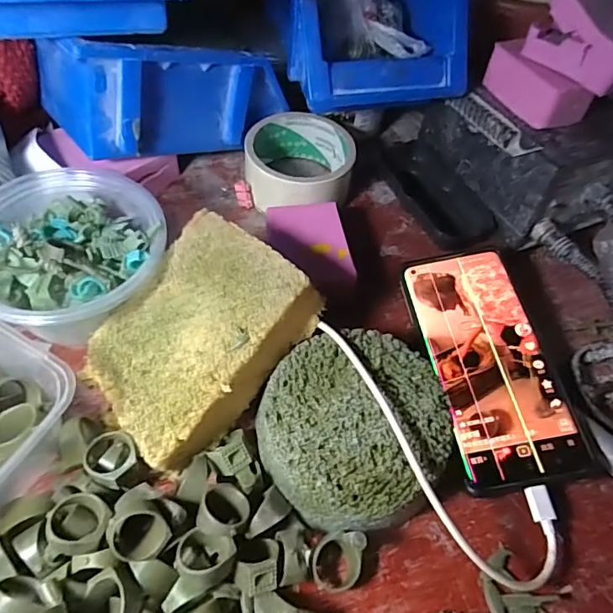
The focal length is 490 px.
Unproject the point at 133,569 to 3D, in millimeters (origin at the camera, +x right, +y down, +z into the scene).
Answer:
(-82, 124, 229)

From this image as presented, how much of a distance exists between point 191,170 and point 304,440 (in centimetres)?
27.4

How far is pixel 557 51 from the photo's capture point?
0.328 meters

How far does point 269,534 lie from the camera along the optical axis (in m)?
0.251

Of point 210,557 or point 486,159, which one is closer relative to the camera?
point 210,557

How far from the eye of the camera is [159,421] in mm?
254

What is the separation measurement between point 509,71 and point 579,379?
22.2 centimetres

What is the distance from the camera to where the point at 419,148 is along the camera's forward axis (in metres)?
0.432

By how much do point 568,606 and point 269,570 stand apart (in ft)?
0.520

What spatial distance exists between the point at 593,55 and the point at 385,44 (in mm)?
141

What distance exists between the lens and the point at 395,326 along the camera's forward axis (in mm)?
344

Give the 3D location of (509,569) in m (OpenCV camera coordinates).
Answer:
(0.108, 0.141, 0.260)

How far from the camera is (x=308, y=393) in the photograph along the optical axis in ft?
0.870

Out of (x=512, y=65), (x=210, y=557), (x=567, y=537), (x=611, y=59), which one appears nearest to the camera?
(x=210, y=557)

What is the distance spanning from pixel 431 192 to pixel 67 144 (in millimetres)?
294

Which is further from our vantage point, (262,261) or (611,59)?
(611,59)

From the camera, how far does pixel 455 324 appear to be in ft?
1.068

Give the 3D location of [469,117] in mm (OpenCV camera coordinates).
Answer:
(125, -145, 374)

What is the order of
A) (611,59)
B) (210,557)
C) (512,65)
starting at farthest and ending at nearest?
(512,65), (611,59), (210,557)

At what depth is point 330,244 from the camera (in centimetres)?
33.6

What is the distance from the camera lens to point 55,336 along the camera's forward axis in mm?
312

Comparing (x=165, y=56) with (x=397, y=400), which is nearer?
(x=397, y=400)

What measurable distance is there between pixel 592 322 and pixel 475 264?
0.329 feet
